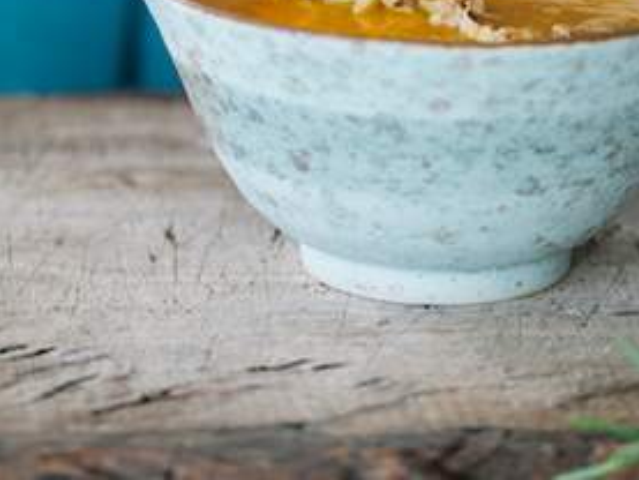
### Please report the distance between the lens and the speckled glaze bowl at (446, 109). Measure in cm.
72.2

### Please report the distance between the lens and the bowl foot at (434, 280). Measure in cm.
76.7

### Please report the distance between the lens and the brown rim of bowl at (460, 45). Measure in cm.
71.5

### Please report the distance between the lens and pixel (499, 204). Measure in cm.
74.4

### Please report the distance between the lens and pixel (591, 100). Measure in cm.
73.1

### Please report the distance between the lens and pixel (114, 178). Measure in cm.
84.5

